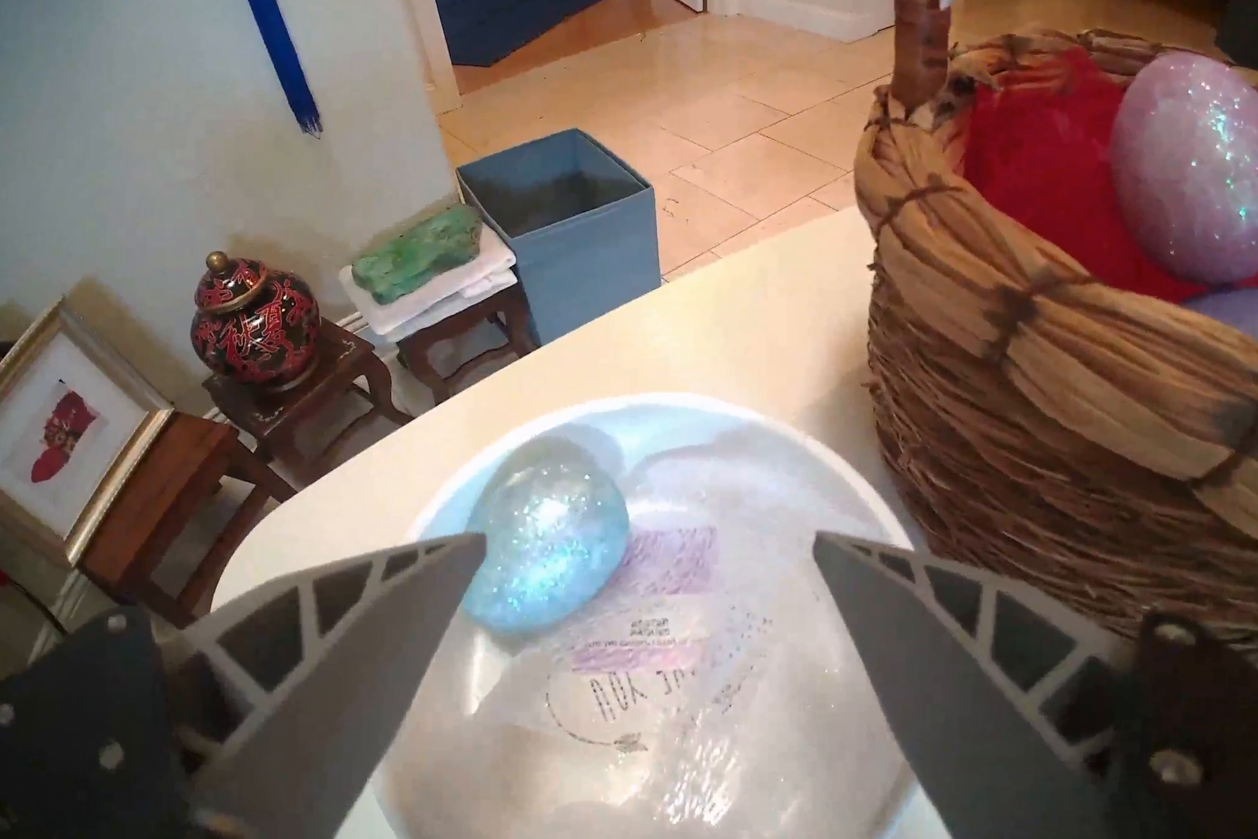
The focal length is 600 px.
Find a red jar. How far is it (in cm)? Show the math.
Pixel: (256, 322)
Opposite edges: (196, 309), (317, 337)
Apparent size = sqrt((317 - 196)^2 + (337 - 309)^2) = 124 px
Physical size ≈ 19.1 cm
Distance = focal length * physical size / apparent size = 600 * 19.1 / 124 = 92.4 cm
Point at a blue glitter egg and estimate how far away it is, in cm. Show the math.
Pixel: (547, 513)
Opposite edges: (481, 624), (597, 462)
Apparent size = sqrt((597 - 481)^2 + (624 - 462)^2) = 199 px
Physical size ≈ 5.4 cm
Distance = focal length * physical size / apparent size = 600 * 5.4 / 199 = 16.3 cm
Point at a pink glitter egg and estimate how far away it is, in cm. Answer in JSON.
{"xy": [1200, 161], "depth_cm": 10.1}
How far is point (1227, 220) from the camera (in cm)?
10.0
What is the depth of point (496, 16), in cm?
329.9
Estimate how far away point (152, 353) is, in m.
1.01
